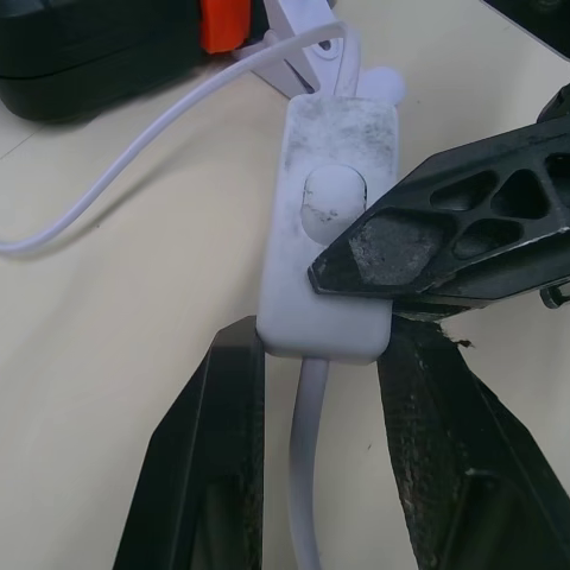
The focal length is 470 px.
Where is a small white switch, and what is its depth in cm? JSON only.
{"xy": [329, 227], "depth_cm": 8.6}
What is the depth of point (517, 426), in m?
0.06
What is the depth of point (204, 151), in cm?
25.0
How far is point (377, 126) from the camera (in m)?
0.10
